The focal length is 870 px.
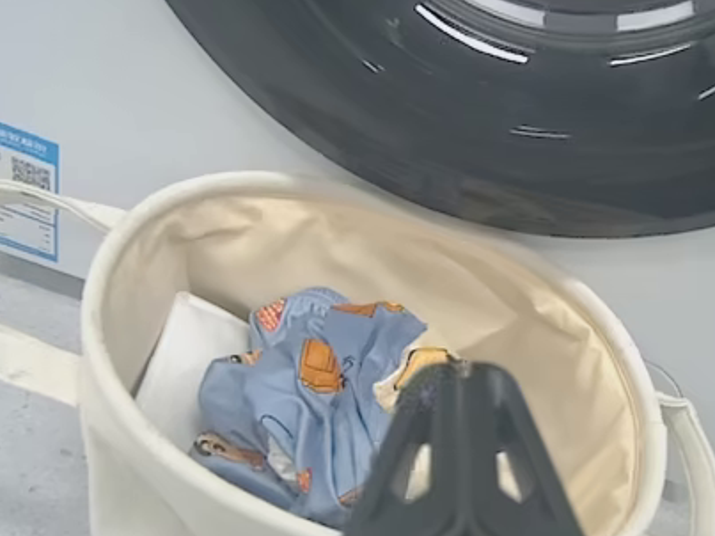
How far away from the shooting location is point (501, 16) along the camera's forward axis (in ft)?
1.556

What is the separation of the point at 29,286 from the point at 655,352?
48.4 centimetres

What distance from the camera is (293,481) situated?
44.0 centimetres

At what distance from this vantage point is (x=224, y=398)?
1.610 feet

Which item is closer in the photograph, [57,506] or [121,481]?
[121,481]

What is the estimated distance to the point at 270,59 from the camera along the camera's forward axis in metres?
0.487

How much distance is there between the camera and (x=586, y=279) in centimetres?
57.8

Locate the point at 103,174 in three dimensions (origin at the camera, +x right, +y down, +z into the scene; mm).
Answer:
(-169, -62, 627)

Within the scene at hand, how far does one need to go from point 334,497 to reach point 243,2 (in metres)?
0.256

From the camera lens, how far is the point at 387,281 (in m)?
0.590

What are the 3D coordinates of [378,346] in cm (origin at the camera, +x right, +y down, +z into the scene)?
(1.2, 4.3, 47.2)

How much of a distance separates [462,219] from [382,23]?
0.126 m

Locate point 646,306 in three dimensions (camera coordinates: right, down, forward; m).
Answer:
(0.199, 0.027, 0.580)

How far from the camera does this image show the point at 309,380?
1.512 feet

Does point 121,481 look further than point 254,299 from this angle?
No

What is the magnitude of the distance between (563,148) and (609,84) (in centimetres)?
4.3

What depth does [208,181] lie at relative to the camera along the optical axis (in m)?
0.526

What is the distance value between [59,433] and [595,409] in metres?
0.368

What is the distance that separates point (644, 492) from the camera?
16.64 inches

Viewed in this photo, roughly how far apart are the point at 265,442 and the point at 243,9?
0.226m
